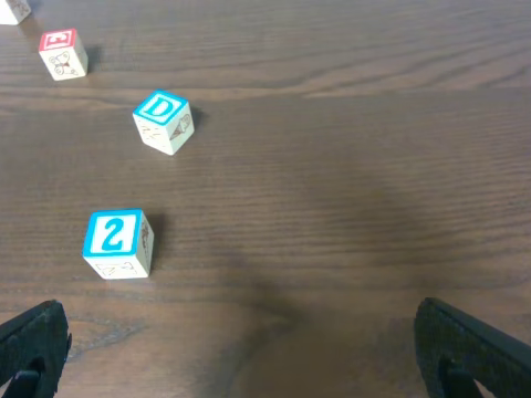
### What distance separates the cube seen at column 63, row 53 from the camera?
around 31 cm

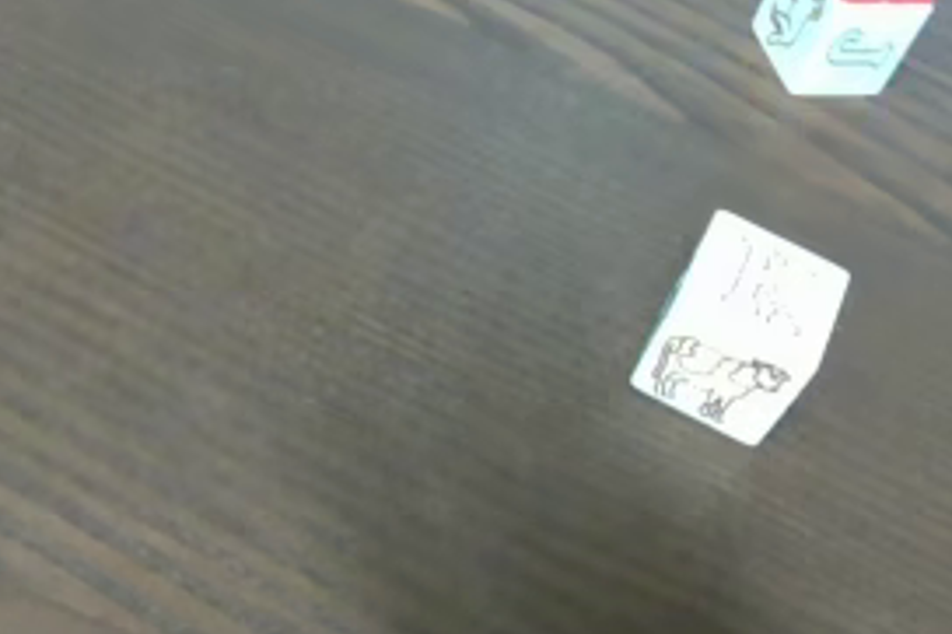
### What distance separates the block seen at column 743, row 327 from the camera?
around 22 cm

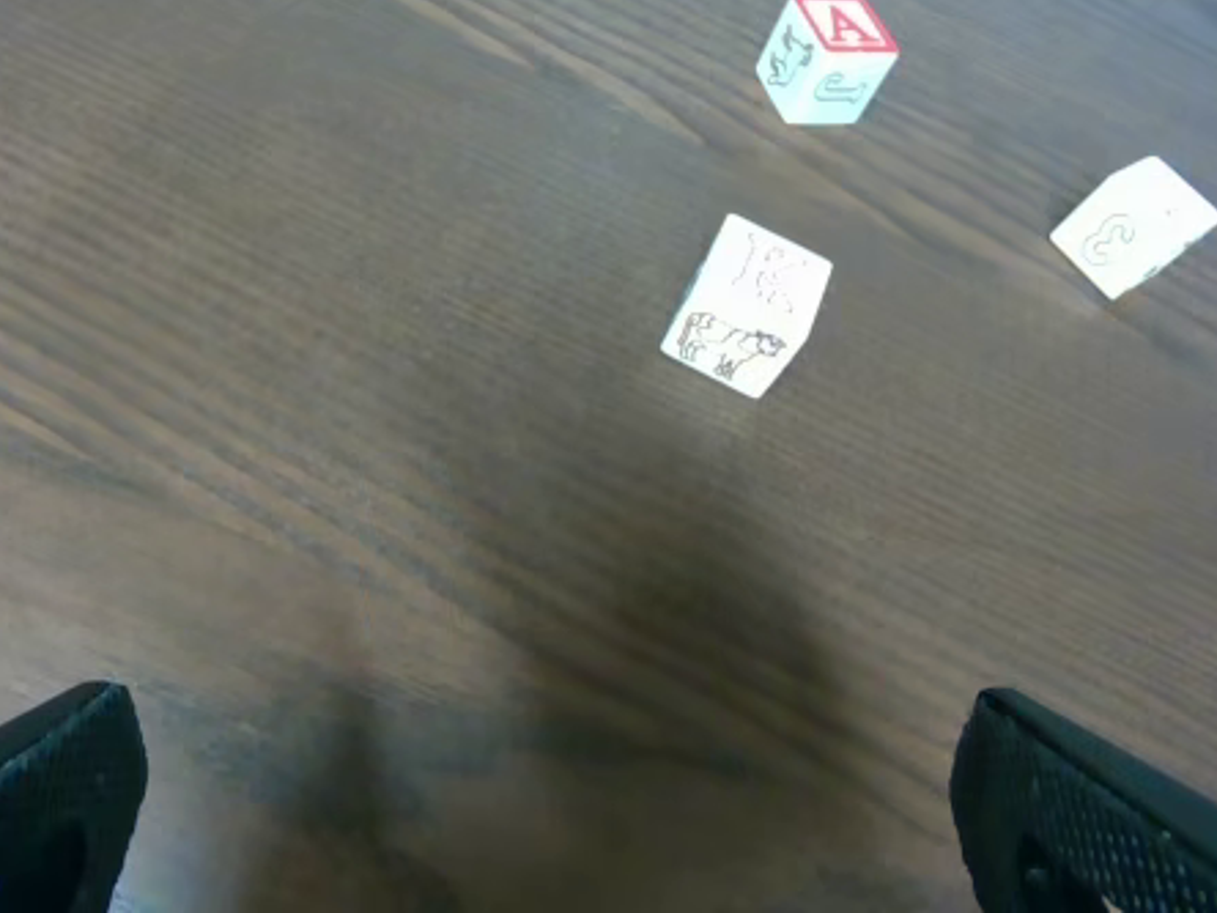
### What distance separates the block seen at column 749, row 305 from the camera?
around 22 cm

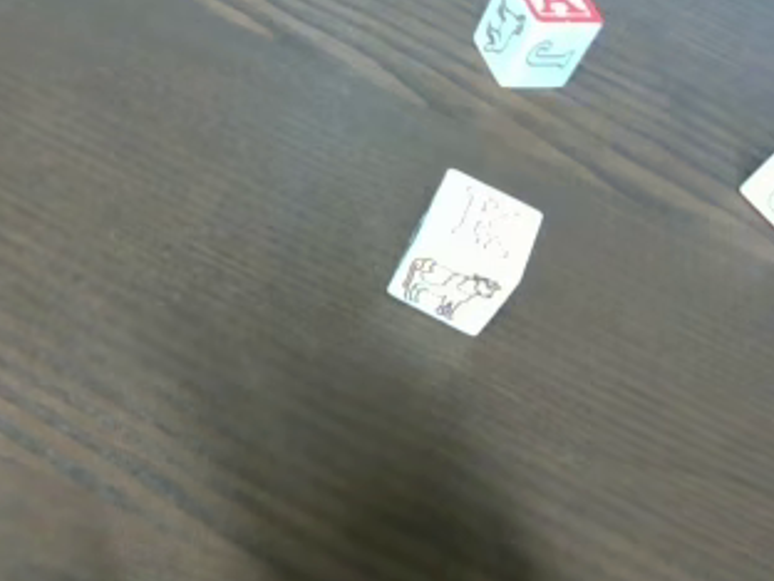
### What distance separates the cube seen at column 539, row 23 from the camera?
around 28 cm

